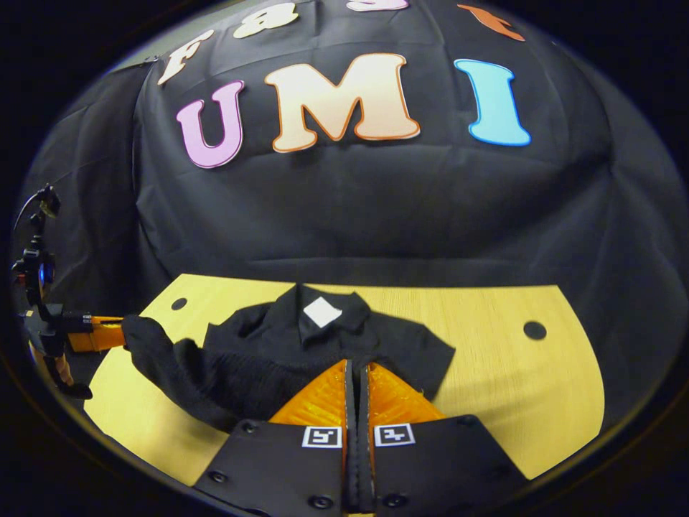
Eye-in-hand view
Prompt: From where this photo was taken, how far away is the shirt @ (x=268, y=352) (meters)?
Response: Roughly 0.359 meters from the viewpoint.

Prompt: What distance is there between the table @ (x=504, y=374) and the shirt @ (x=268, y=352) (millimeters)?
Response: Best guess: 399 millimeters.

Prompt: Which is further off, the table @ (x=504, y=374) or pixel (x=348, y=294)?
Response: It would be pixel (x=348, y=294).

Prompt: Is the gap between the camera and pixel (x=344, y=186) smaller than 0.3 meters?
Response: no

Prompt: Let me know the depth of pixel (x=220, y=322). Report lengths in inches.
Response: The depth is 18.0 inches.

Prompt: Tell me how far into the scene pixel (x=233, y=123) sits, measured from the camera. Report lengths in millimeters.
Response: The depth is 522 millimeters.

